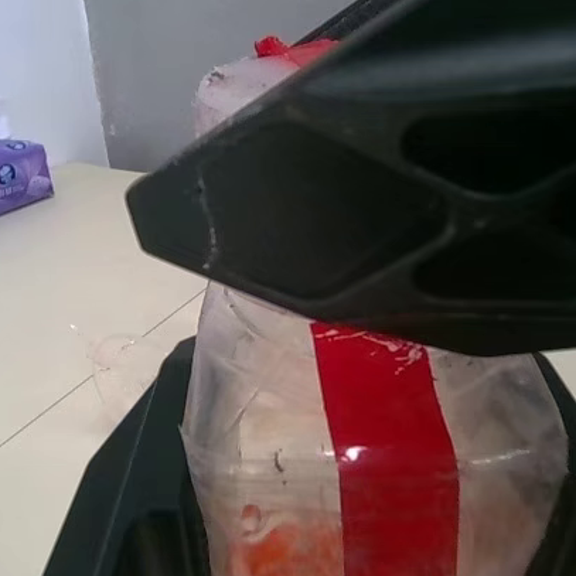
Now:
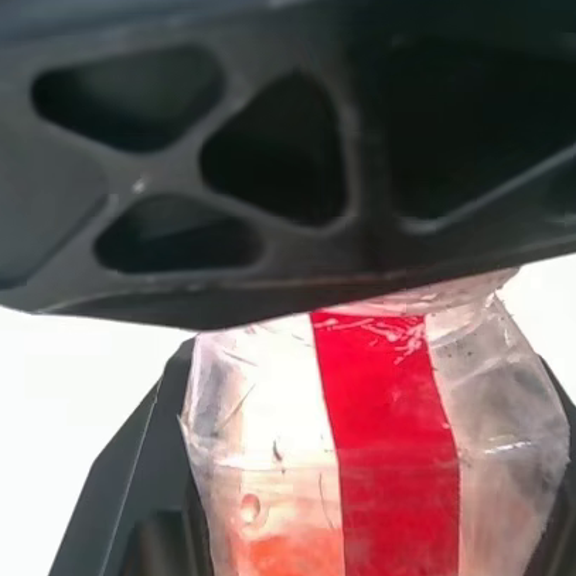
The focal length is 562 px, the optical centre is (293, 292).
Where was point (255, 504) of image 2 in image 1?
moved
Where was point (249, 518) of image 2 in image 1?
moved
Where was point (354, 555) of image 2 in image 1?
moved
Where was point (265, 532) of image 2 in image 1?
moved
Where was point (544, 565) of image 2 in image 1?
on the gripper
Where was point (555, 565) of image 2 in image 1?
on the gripper
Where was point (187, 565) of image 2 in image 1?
on the gripper
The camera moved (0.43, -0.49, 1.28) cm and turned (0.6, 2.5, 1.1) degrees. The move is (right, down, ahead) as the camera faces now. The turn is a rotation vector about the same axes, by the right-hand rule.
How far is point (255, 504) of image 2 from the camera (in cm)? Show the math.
In image 1: it moved, so can't triangulate
Depth: about 6.0 cm
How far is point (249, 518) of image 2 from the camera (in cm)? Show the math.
In image 1: it moved, so can't triangulate
Depth: about 6.1 cm
